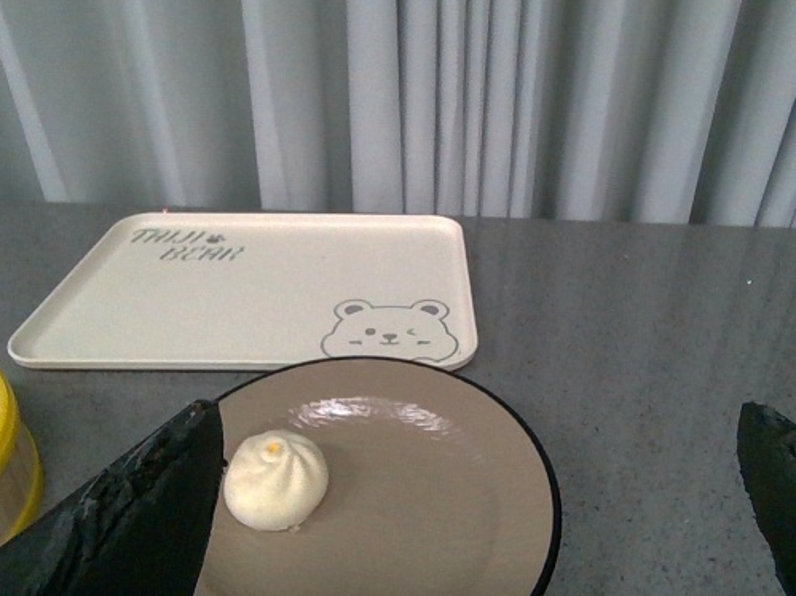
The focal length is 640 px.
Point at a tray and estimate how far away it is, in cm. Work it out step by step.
Position in the image: (179, 290)
Opposite edges: (55, 291), (469, 291)
Size in the image = 469 - 55 = 414 px
Actual size ~ 37.8 cm
Depth = focal length * actual size / size in the image = 640 * 37.8 / 414 = 58.4 cm
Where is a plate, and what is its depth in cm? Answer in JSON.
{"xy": [426, 548], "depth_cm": 33.9}
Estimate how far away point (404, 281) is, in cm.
61.2
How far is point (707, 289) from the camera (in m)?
0.611
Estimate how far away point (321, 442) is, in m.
0.399
